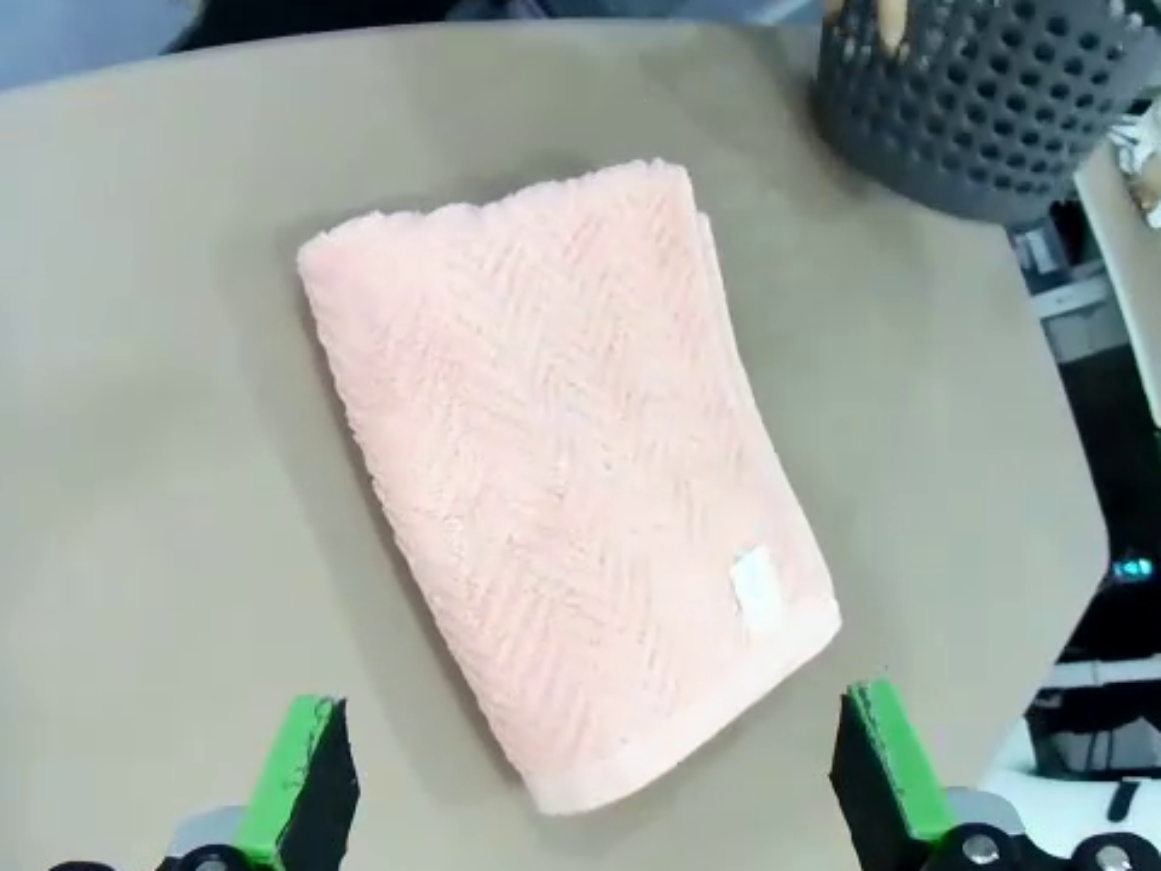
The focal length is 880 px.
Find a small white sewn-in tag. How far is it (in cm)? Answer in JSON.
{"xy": [753, 574], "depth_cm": 39.2}
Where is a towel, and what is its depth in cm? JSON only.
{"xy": [591, 506], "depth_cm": 34.8}
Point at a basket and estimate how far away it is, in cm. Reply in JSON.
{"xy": [1021, 64], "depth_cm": 44.6}
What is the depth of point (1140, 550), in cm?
159.9
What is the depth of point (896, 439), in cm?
59.5
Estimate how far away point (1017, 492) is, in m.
0.709
